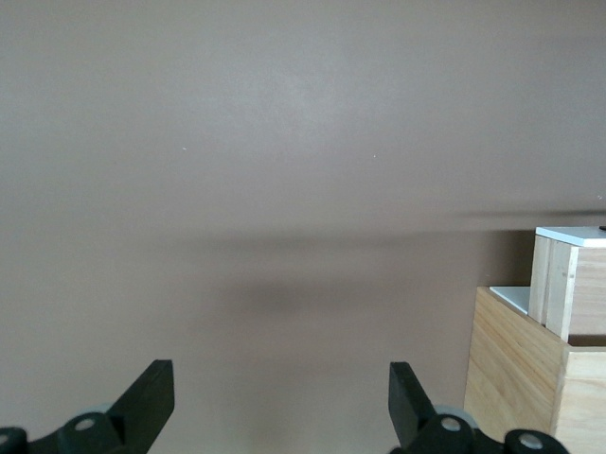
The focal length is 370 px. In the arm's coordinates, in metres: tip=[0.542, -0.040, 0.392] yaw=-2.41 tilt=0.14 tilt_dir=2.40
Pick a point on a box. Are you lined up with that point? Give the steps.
Box: pixel (516, 379)
Spot straight below the gripper: (295, 213)
Error right in the image ≈ 0.285 m
Error up in the image ≈ -0.206 m
Image right, in the arm's axes = (cos(yaw), sin(yaw)) = (cos(-2.41), sin(-2.41)) = (-0.744, -0.668)
Image up, in the arm's axes = (-sin(yaw), cos(yaw)) = (0.668, -0.744)
Move = error right * image right + error up * image up = 0.285 * (-0.744, -0.668) + (-0.206) * (0.668, -0.744) = (-0.350, -0.037) m
Target = tip + move = (0.542, -0.040) + (-0.350, -0.037) = (0.192, -0.077) m
Distance to move = sqrt((-0.350)^2 + (-0.037)^2) = 0.352 m
Lined up (within 0.02 m)? 0.352 >= 0.02, so no
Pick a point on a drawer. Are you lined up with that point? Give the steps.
Drawer: pixel (568, 274)
Spot straight below the gripper: (295, 213)
Error right in the image ≈ 0.302 m
Error up in the image ≈ -0.047 m
Image right, in the arm's axes = (cos(yaw), sin(yaw)) = (cos(-2.41), sin(-2.41)) = (-0.744, -0.668)
Image up, in the arm's axes = (-sin(yaw), cos(yaw)) = (0.668, -0.744)
Move = error right * image right + error up * image up = 0.302 * (-0.744, -0.668) + (-0.047) * (0.668, -0.744) = (-0.256, -0.167) m
Target = tip + move = (0.542, -0.040) + (-0.256, -0.167) = (0.286, -0.207) m
Distance to move = sqrt((-0.256)^2 + (-0.167)^2) = 0.306 m
Lined up (within 0.02 m)? 0.306 >= 0.02, so no
